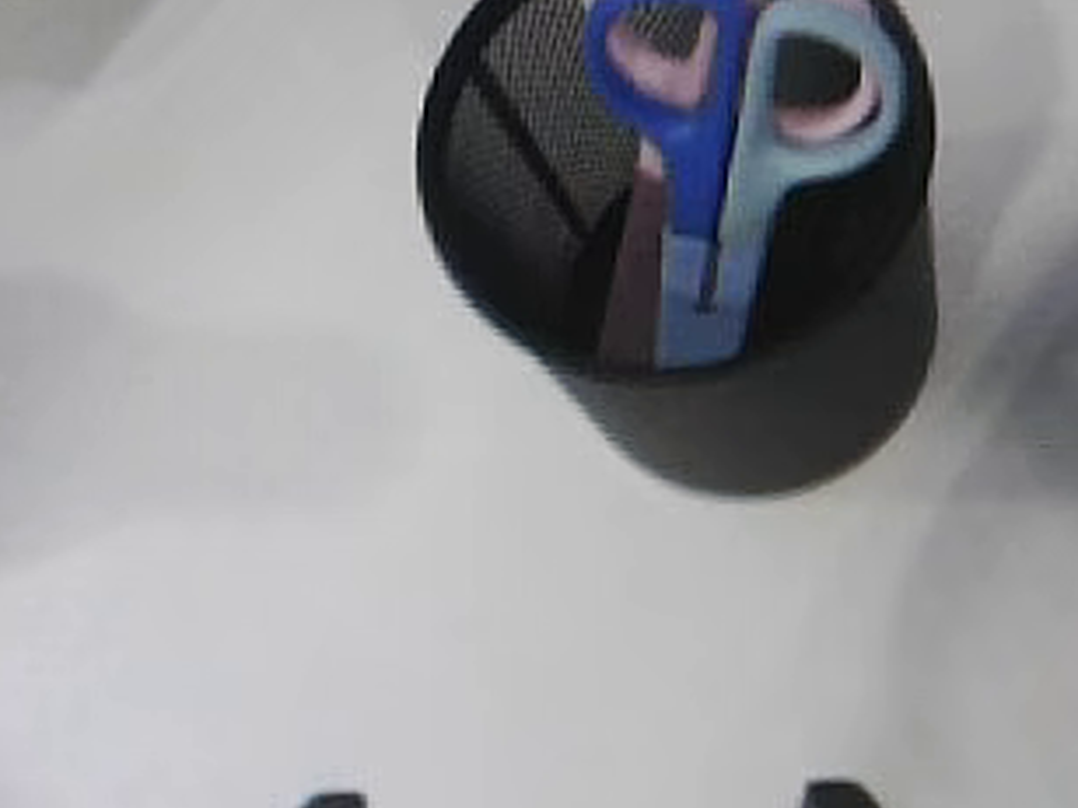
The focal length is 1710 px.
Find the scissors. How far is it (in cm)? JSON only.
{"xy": [729, 155], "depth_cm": 27.9}
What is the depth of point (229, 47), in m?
0.408
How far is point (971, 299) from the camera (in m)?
0.354
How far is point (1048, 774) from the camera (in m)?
0.332
